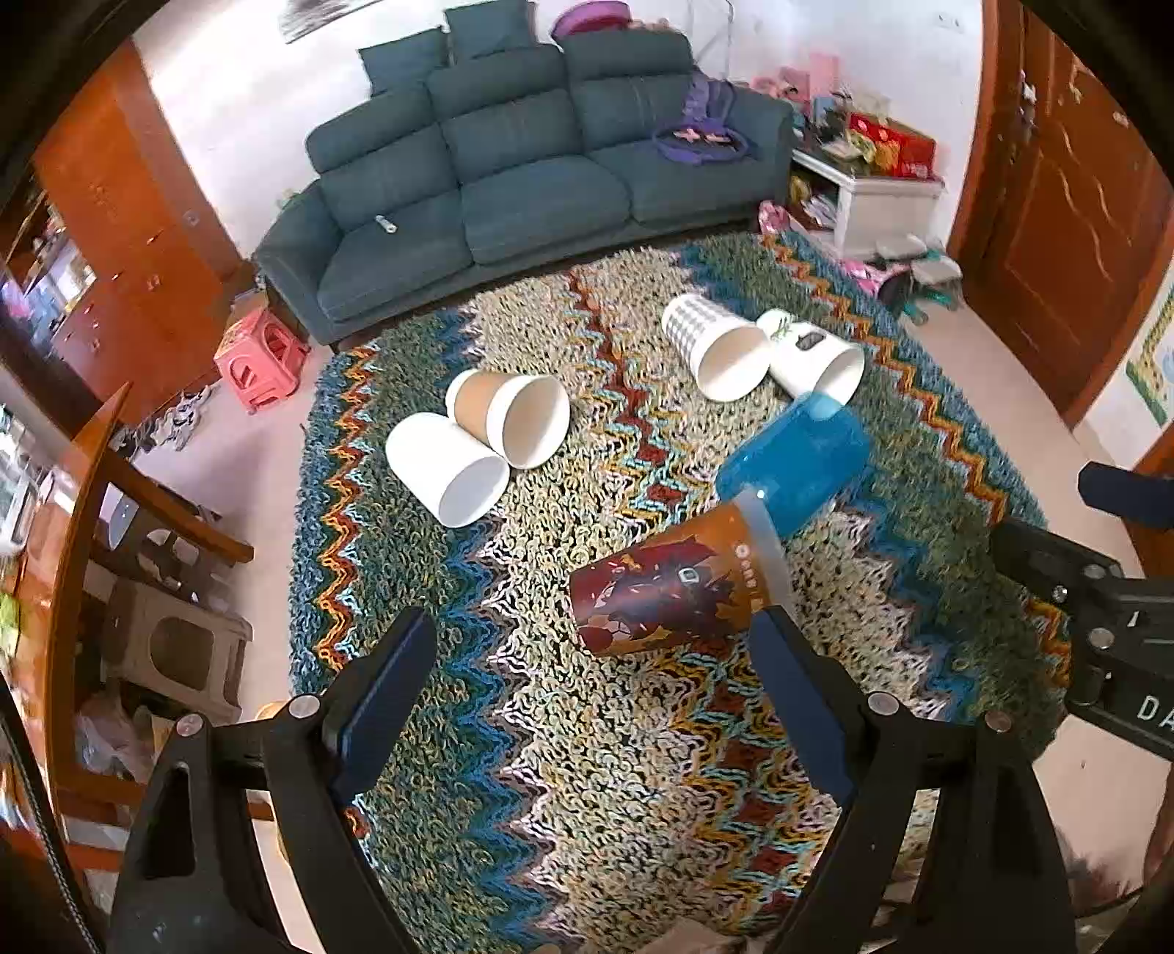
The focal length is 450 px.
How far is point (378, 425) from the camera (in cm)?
40.6
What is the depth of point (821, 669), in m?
0.081
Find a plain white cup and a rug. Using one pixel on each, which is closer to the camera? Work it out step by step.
Plain white cup: at (454, 475), depth ≈ 29.3 cm
Rug: at (564, 796), depth ≈ 22.3 cm
Comparison: 22.3 < 29.3
Closer: rug
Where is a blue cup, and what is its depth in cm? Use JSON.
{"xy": [813, 448], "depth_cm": 25.9}
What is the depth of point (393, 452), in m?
0.322
